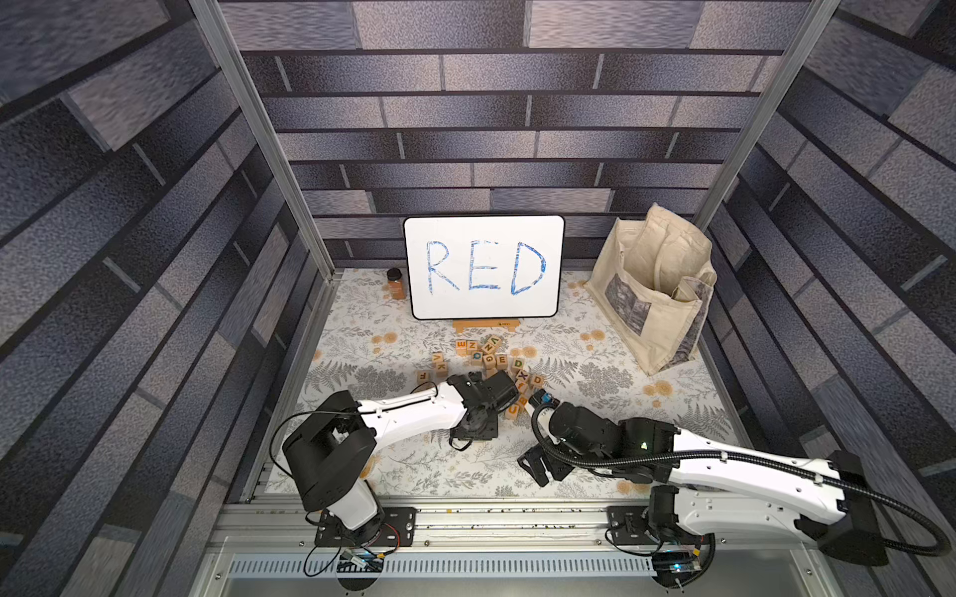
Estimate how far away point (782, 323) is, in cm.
81.1
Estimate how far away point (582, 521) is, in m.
0.775
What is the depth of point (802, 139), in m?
0.766
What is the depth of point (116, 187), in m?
0.537
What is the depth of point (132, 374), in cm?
56.8
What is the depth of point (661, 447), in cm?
50.2
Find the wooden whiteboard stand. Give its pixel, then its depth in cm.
(459, 324), 105.8 cm
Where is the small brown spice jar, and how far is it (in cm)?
(396, 284), 110.1 cm
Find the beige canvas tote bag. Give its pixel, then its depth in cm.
(651, 278), 105.4 cm
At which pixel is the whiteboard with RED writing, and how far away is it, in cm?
(459, 267), 97.9 cm
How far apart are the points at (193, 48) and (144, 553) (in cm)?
90.9
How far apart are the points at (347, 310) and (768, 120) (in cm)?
122.2
